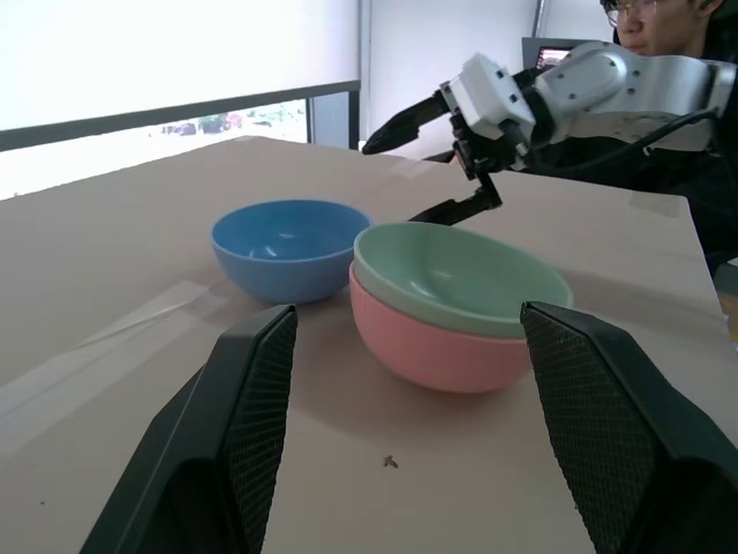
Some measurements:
Prompt: Compare the depth of the point at [321, 229] and the pink bowl at [432, 347]. Which is farther?
Response: the point at [321, 229]

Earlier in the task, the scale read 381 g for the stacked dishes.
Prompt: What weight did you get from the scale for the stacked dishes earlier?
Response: The scale read 381 g for the stacked dishes.

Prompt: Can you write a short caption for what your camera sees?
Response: Three pastel bowls, two of them stacked, sit on a table between a gripper's black fingers as another robot arm reaches in.

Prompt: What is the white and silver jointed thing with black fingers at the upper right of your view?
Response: A robot arm with a gripper

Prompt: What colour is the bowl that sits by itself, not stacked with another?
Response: The bowl sitting by itself is blue.

